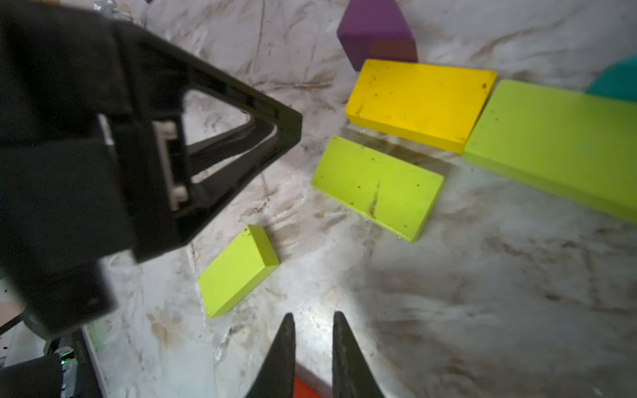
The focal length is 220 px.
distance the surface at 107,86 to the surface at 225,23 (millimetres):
227
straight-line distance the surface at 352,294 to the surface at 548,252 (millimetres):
82
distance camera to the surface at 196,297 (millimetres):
182
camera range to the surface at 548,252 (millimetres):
84
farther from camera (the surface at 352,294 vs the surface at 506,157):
surface at 352,294
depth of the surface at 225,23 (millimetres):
224
